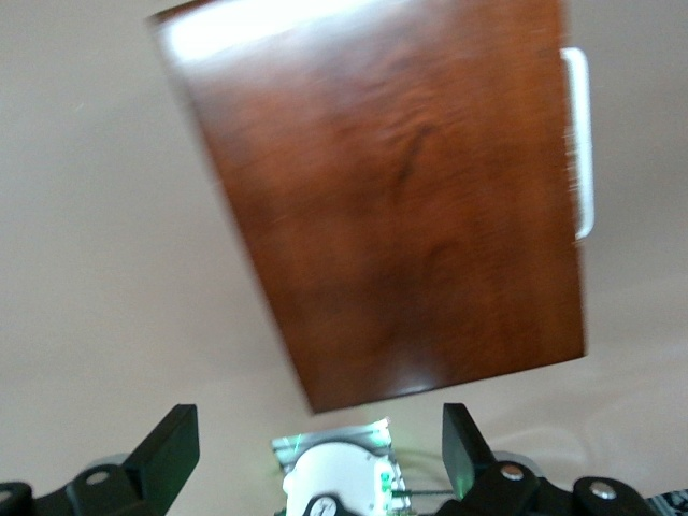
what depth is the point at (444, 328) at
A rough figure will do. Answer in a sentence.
The camera is separated from the point at (444, 328) by 35 cm.
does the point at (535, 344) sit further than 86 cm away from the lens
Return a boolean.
False
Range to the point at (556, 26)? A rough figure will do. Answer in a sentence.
In this image, the depth of the point at (556, 26) is roughly 26 cm.
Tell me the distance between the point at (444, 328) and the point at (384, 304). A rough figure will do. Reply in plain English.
Straight-line distance, the point at (444, 328) to the point at (384, 304): 6 cm.
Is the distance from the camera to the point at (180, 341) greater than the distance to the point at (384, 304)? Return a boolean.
True
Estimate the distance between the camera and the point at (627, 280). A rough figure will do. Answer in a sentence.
The picture puts the point at (627, 280) at a depth of 56 cm.
